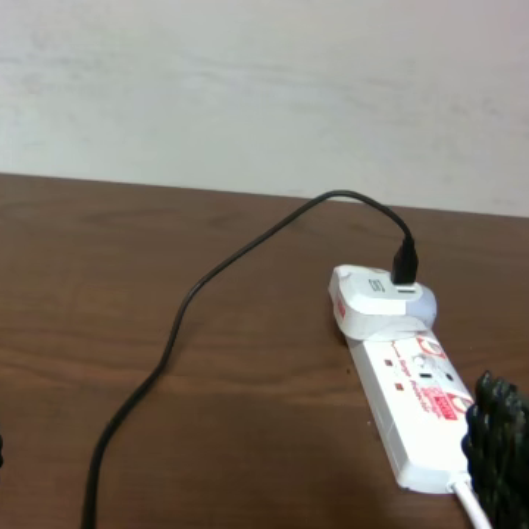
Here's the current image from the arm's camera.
The lateral move that lines the hand up with the socket near 420,397 is 12.6 centimetres to the right.
In this image, the charger near 406,263 sits on the gripper's right.
The approach depth from the fingertips to the charger near 406,263 is about 24.5 centimetres.
The z-distance from the camera to the socket near 420,397 is 30.7 centimetres.
